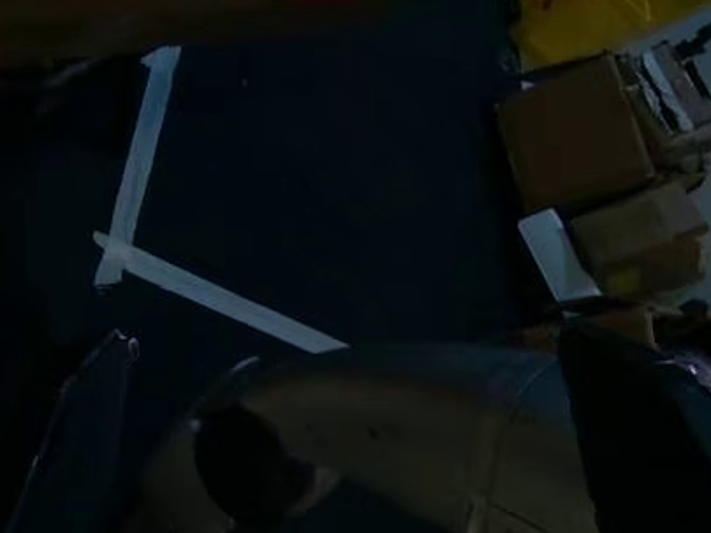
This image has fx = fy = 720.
Compare the depth of the spot at <646, 111> and the spot at <498, 521>. Which is farther?

The spot at <646, 111>.

Looking at this photo, what's the depth of the spot at <310, 403> (centimeters)? No need to be exact.

41cm.

the depth at the spot at <118, 25> (centimeters)? No need to be exact.

38cm.

Kindly provide the distance between the spot at <708, 424> and the spot at <118, 25>. Measure in centimeters. No need to be exact.

37cm.

Need the closer of the spot at <312, 368> and the spot at <708, 424> to the camera.

The spot at <708, 424>.

Depth of the spot at <233, 6> from the viewer (centimeters)? No need to be exact.

43cm.

